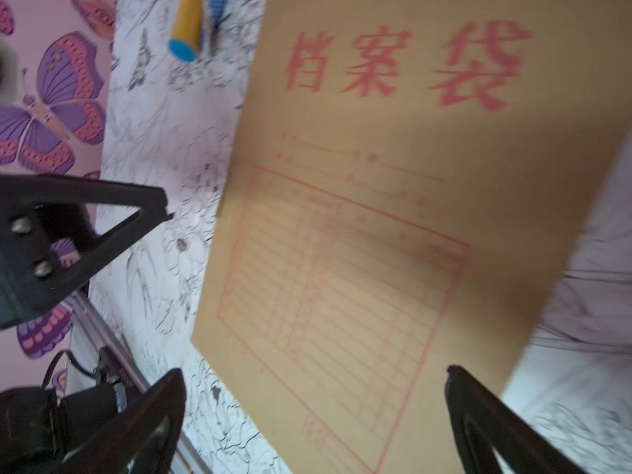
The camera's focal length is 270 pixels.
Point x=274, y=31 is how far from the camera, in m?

0.223

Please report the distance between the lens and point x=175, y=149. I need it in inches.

12.8

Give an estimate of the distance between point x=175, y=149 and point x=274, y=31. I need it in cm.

18.2

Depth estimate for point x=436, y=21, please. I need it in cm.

14.7

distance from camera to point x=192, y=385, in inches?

11.5

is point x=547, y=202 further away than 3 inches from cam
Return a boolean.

true

